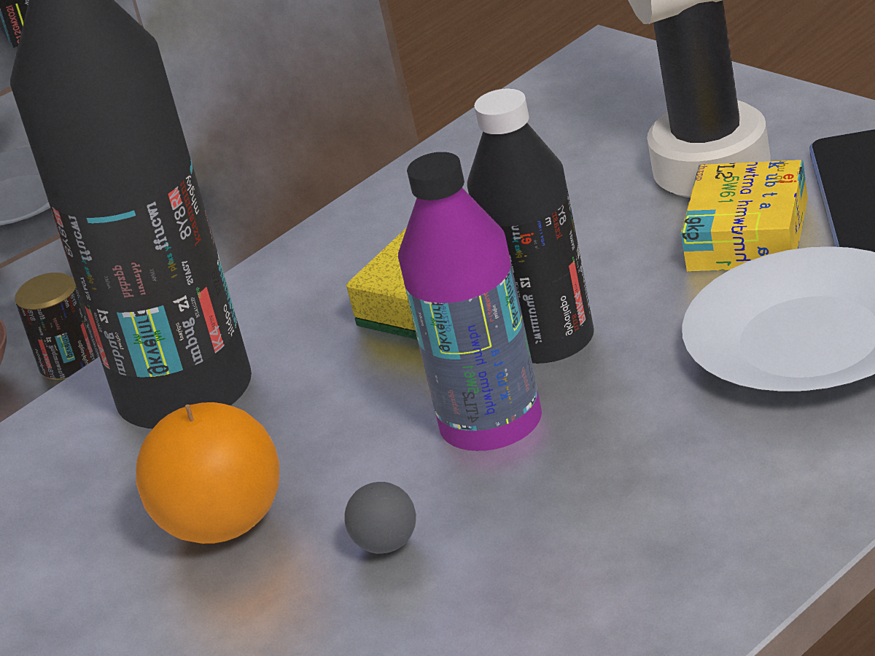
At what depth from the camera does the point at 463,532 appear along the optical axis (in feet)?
4.49

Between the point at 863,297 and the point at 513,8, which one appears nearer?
the point at 863,297

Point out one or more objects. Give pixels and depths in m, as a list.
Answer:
- bottle (466,312): 1.375 m
- ball (380,517): 1.343 m

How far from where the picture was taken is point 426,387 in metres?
1.49

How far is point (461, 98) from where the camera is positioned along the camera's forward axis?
331.5cm

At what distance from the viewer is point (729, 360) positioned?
1.44 m

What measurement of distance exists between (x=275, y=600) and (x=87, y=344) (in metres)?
1.59

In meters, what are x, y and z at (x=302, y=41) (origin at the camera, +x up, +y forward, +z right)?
(0.312, 2.670, -0.147)

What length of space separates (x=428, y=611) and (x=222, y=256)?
5.409 ft

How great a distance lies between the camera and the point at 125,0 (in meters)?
2.77

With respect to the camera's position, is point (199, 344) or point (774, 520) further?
point (199, 344)

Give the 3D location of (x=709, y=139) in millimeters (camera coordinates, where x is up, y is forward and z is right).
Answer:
(123, 1600, 177)

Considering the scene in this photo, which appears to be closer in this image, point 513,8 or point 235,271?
point 235,271

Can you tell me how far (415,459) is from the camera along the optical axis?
1.44m

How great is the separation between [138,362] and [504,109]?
0.27 metres

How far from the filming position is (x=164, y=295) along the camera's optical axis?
145.9 centimetres

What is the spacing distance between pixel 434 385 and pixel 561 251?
115mm

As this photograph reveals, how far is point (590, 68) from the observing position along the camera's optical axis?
5.870 ft
